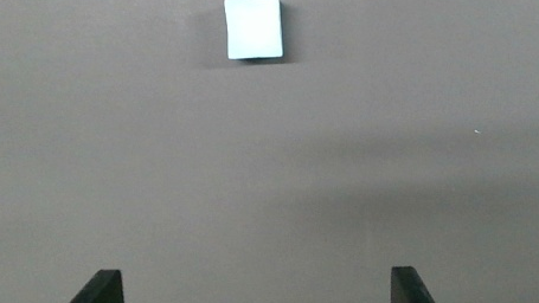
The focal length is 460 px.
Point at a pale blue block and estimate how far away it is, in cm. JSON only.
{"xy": [254, 18], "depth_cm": 48.2}
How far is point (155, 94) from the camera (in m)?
0.55
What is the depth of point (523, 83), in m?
0.55
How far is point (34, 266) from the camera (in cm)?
59.1
